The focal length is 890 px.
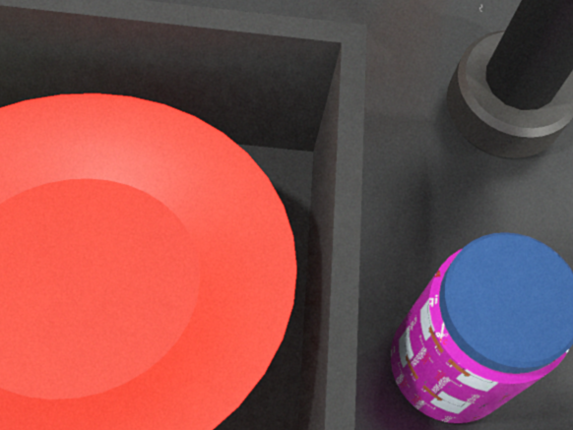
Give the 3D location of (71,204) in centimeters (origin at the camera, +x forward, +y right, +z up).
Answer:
(43.8, -10.6, 0.5)

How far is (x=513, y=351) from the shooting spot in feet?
1.307

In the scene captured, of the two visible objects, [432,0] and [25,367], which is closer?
[25,367]

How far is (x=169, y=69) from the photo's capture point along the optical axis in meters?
0.488

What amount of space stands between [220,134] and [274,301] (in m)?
0.098

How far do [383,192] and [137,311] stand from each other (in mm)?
208

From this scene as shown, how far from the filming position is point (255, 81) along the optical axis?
49.3 centimetres

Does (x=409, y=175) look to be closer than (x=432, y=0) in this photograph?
Yes

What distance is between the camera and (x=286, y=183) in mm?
551

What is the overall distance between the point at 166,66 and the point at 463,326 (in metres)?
0.212

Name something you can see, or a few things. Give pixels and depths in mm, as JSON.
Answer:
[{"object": "plate", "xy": [79, 291], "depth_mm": 410}, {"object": "jar", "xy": [486, 328], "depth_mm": 402}]

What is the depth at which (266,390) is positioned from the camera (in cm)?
49.6

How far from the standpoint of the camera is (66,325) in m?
0.400

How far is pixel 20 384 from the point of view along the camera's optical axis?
1.257 ft

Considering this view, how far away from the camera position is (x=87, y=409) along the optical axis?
375 mm

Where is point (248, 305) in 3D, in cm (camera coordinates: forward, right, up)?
(39.9, -1.7, -4.1)

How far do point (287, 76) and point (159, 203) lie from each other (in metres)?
0.105
